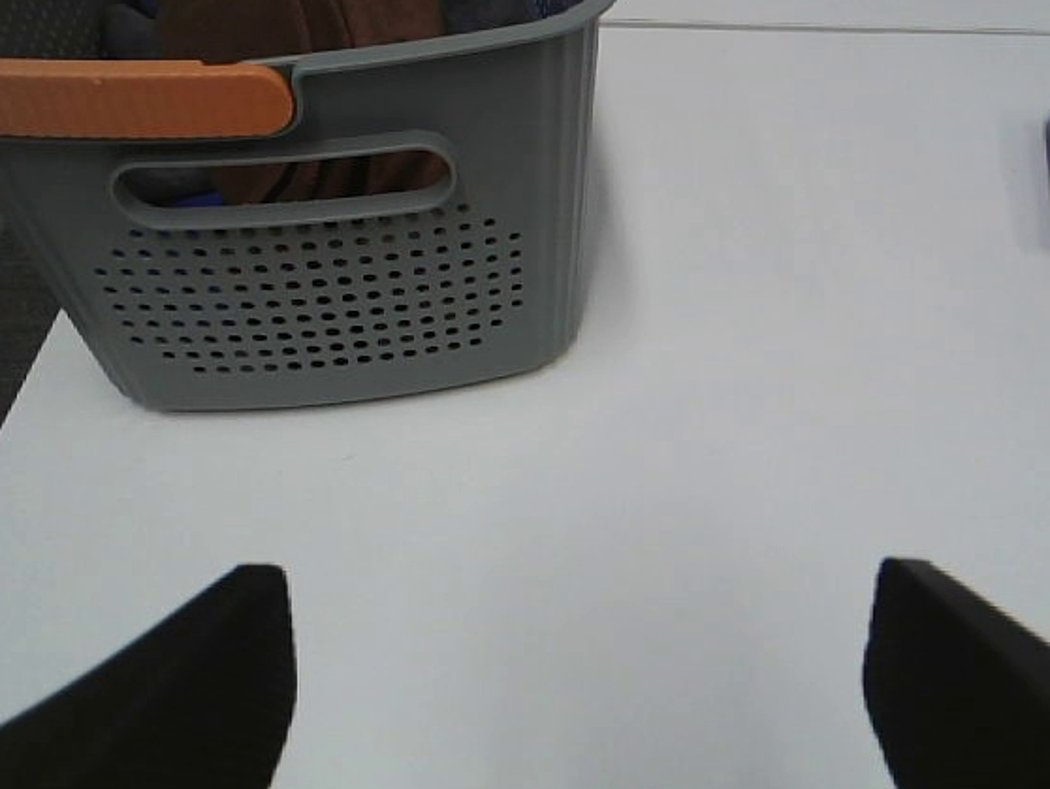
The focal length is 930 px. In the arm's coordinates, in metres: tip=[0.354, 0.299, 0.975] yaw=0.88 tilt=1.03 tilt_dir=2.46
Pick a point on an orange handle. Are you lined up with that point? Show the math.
Orange handle: pixel (134, 98)
Going straight down, the gripper lands: below the picture
Error right in the picture ≈ -0.141 m
Error up in the picture ≈ 0.207 m
Picture right, in the arm's axes = (cos(yaw), sin(yaw)) = (cos(0.88), sin(0.88)) = (0.637, 0.771)
Picture up, in the arm's axes = (-sin(yaw), cos(yaw)) = (-0.771, 0.637)
Move = error right × picture right + error up × picture up = -0.141 × (0.637, 0.771) + 0.207 × (-0.771, 0.637) = (-0.249, 0.023) m
Goal = tip + move = (0.354, 0.299) + (-0.249, 0.023) = (0.105, 0.322) m
Distance to move = √((-0.249)² + 0.023²) = 0.250 m
Lined up (within 0.02 m)? 0.250 ≥ 0.02, so no
